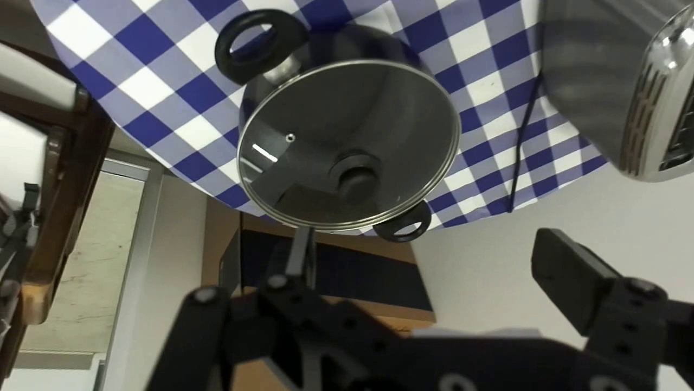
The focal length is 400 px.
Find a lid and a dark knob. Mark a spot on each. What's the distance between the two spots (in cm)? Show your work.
Lid: pixel (340, 164), depth: about 40.6 cm
Dark knob: pixel (358, 186), depth: about 40.5 cm
Offset in the image plane: about 2.8 cm
Depth offset = 40.6 - 40.5 = 0.1 cm
Distance = sqrt(offset in the image plane^2 + depth offset^2) = sqrt(2.8^2 + 0.1^2) = 2.8 cm
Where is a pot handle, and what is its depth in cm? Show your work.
Pixel: (418, 215)
Edge pixels: (382, 238), (430, 213)
Apparent size = sqrt((430 - 382)^2 + (238 - 213)^2) = 54 px
Actual size: about 7.6 cm
Distance from the camera = focal length * actual size / apparent size = 400 * 7.6 / 54 = 56.3 cm
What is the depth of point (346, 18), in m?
0.429
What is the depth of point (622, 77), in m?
0.365
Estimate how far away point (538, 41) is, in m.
0.489
